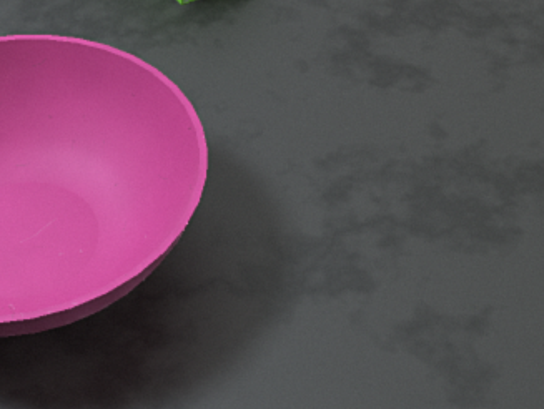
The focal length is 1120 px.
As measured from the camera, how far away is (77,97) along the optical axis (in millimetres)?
492

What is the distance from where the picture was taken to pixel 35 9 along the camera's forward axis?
0.579 metres

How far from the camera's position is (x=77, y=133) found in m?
0.494

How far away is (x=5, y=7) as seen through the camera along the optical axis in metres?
0.579

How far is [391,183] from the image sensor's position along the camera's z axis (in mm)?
498
